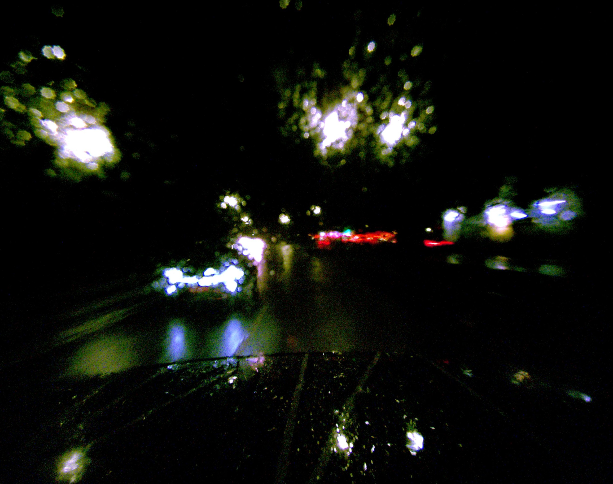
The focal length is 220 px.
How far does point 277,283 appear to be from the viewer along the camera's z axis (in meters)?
8.89

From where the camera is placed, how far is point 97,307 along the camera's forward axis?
21.0 feet

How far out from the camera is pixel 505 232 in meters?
29.8

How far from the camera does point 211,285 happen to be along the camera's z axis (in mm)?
5340

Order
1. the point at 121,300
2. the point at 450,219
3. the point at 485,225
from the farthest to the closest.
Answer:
the point at 450,219 > the point at 485,225 > the point at 121,300

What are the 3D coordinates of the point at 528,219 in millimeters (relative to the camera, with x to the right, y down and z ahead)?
(27839, -3116, 27085)

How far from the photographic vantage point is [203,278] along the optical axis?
530cm

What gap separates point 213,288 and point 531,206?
121 ft

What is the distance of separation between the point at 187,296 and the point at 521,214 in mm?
38312

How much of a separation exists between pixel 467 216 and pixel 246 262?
40.6 meters

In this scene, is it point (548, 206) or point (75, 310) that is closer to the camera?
point (75, 310)

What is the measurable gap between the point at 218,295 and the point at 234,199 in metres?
29.0

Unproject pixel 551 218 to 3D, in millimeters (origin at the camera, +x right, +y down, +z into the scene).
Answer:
(28114, -2998, 24794)

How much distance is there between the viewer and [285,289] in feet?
25.2

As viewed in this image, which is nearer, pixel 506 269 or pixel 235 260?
pixel 235 260

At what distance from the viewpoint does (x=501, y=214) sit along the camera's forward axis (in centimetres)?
3027

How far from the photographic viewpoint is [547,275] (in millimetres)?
8312

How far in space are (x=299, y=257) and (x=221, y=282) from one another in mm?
16435

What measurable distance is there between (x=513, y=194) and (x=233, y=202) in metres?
35.7

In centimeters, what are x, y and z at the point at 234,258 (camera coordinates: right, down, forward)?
(-251, 49, 735)

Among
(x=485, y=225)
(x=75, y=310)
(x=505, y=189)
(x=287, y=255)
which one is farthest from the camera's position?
(x=485, y=225)

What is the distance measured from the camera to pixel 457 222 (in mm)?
36983

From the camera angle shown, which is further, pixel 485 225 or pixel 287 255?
pixel 485 225
